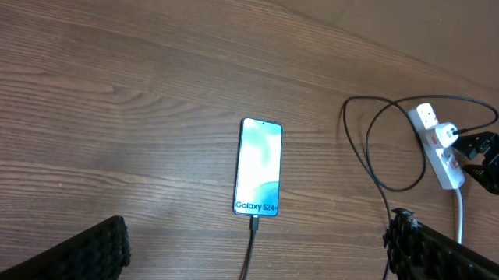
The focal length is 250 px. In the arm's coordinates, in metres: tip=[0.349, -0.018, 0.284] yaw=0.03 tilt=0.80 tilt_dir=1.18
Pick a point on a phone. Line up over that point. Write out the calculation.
Phone: at (260, 143)
Where the gripper would land: (167, 212)
Gap right in the picture: about 0.140 m
Gap up in the picture: about 0.114 m
Picture right, in the arm's axes = (cos(yaw), sin(yaw)) = (cos(0.03), sin(0.03)) = (1.000, 0.030)
Picture up, in the arm's axes = (-sin(yaw), cos(yaw)) = (-0.030, 1.000)
Move = gap right * picture right + gap up * picture up = 0.140 * (1.000, 0.030) + 0.114 * (-0.030, 1.000) = (0.137, 0.118) m
Target = tip + move = (0.349, -0.018) + (0.137, 0.118) = (0.486, 0.100) m
Length of the move = sqrt(0.137^2 + 0.118^2) = 0.181 m
Lined up to begin with (within 0.02 m)? 0.181 >= 0.02, so no
